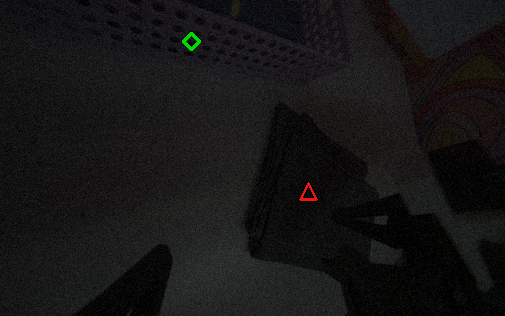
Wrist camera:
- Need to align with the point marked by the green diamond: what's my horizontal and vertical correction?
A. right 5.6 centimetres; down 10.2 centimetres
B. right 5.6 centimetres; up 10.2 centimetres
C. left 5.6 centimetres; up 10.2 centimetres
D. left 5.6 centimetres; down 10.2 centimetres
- C.
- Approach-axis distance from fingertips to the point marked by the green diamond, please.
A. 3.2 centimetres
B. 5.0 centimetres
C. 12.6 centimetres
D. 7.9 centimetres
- C.
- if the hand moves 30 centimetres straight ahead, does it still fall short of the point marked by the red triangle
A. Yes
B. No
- B.
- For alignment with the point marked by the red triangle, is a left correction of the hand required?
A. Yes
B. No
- B.
